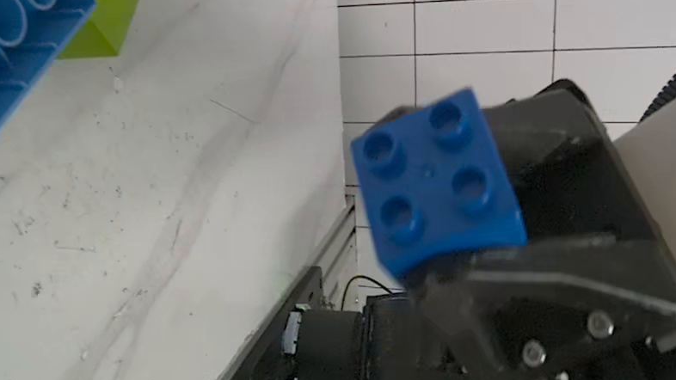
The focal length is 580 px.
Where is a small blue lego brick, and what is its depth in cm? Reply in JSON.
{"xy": [436, 189], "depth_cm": 12.9}
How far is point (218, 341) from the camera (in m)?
0.399
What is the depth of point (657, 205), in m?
0.183
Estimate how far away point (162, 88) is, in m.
0.317
